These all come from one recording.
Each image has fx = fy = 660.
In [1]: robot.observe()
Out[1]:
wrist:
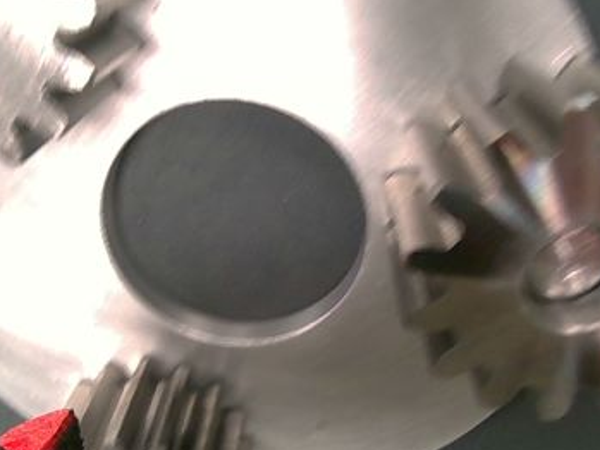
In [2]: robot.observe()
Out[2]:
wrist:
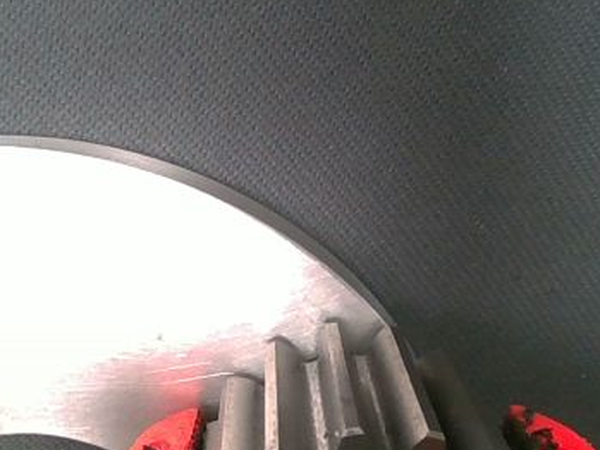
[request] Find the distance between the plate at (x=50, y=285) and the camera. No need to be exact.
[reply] About 0.09 m from the camera.
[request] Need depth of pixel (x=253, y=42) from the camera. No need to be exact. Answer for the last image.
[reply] 0.08 m, roughly.
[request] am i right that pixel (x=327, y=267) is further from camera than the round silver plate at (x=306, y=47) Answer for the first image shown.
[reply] Yes
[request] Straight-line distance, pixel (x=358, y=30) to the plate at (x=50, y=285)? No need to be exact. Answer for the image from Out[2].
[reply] It's about 0.05 m.
